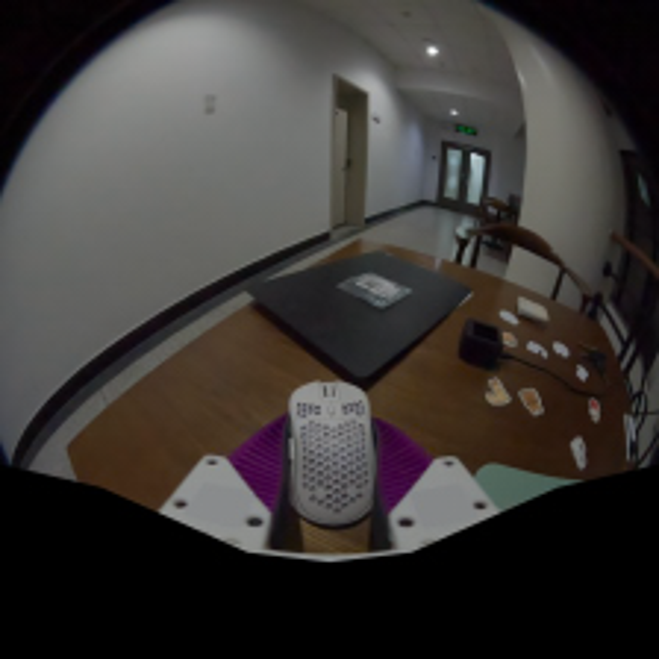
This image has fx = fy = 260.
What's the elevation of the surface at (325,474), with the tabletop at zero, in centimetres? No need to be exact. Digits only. 6
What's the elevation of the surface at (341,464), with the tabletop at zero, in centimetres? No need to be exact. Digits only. 6
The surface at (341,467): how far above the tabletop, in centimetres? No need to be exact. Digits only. 6
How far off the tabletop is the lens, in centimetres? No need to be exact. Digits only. 19
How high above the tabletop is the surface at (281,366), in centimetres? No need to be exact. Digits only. 0
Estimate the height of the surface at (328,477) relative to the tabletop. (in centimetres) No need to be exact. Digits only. 6
